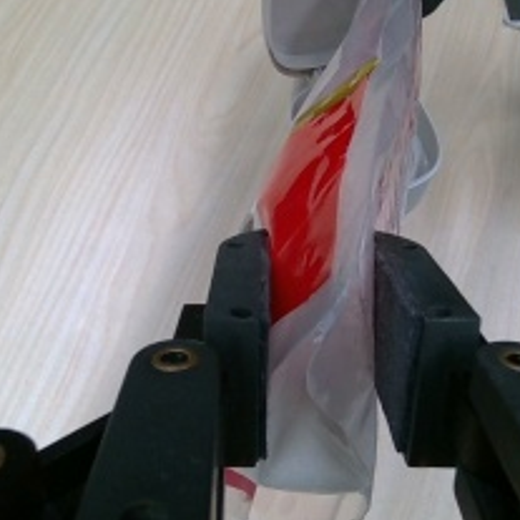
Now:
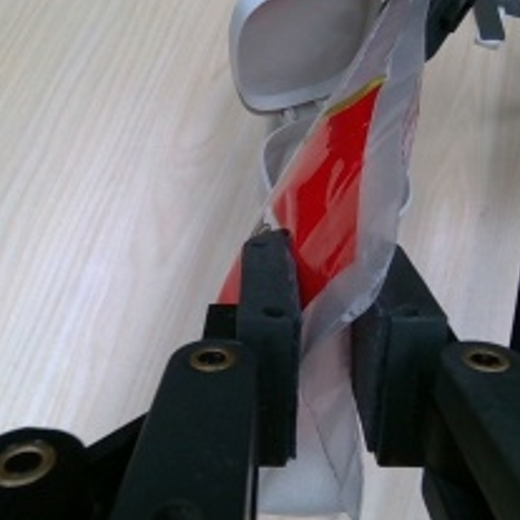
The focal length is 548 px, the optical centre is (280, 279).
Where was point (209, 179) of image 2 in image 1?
[231, 148]
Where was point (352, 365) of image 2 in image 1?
moved
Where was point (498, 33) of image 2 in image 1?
out of view
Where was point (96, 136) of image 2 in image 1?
[119, 102]
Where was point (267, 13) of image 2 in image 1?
out of view
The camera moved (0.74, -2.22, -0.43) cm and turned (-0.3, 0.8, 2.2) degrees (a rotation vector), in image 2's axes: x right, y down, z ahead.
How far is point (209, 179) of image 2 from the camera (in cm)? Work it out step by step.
Match in image 1: (231, 148)
Lens distortion: small
Corrected for the turn = (231, 148) rotated by (0.3, -0.8, -2.2) degrees = (218, 147)
Disparity in y = 147 - 179 = -32 px
Pixels from centre = 147 - 279 = -132 px
Depth = (focal length * move down - pixels from centre * move ahead) / disparity = (548 * (-2.22) - (-132) * (-0.43)) / (-32) = (-1216.56 - 56.76) / (-32) = -1273.32 / (-32) = 39.8 cm
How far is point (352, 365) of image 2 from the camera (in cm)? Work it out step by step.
Match in image 1: it moved, so can't triangulate
Depth by eye ≈ 10.2 cm
